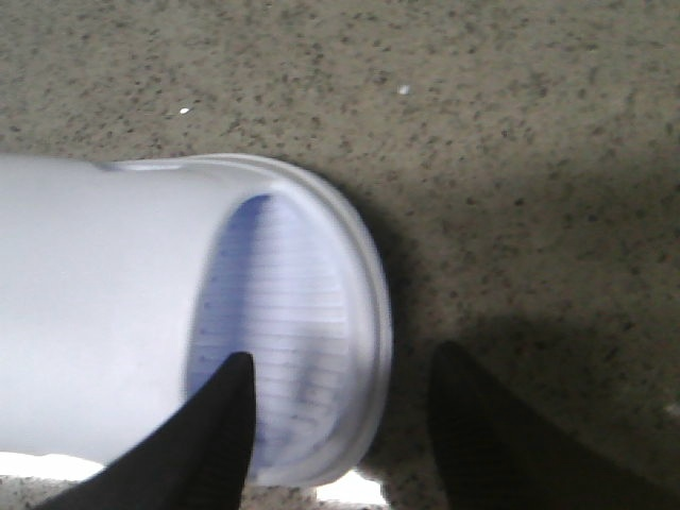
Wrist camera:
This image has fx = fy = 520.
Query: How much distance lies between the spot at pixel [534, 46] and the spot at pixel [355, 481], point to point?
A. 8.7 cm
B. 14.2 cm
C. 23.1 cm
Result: B.
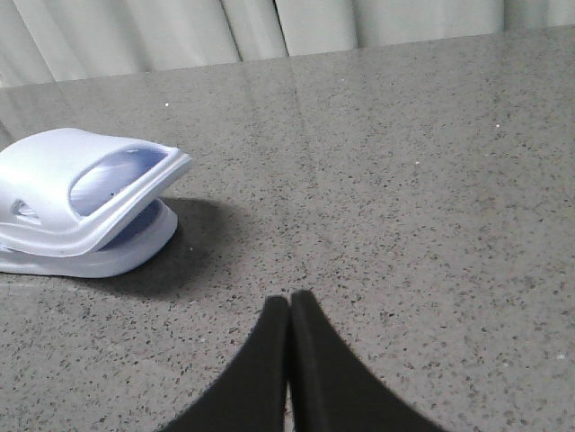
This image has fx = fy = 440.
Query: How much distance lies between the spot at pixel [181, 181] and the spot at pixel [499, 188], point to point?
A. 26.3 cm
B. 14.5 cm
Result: A.
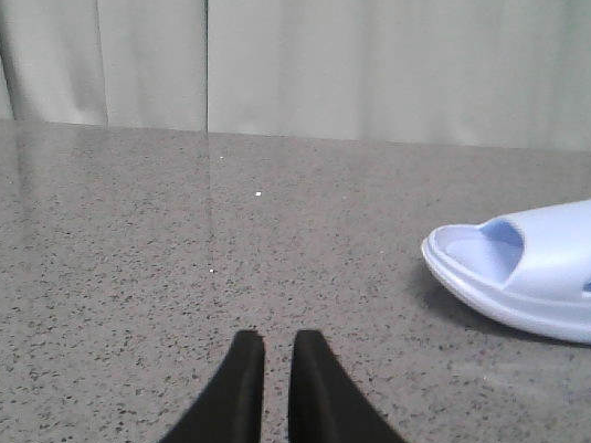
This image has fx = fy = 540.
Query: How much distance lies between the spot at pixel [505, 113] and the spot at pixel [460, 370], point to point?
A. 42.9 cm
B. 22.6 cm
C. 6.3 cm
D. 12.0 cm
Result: A.
